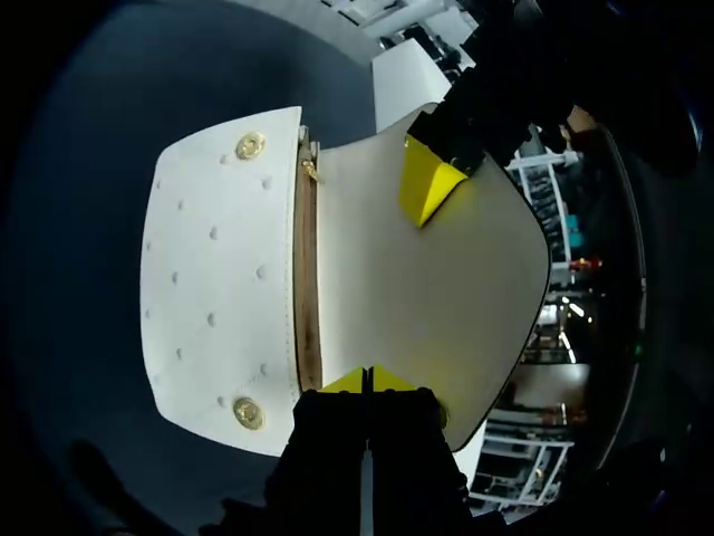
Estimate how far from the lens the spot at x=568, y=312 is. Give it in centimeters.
233.8 centimeters
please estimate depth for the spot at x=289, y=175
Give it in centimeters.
11.8 centimeters
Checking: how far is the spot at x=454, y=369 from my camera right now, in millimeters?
103 millimeters
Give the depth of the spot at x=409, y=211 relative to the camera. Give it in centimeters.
11.8 centimeters
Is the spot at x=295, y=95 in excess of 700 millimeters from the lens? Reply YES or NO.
NO
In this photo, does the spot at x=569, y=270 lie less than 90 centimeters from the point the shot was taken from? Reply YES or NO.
NO
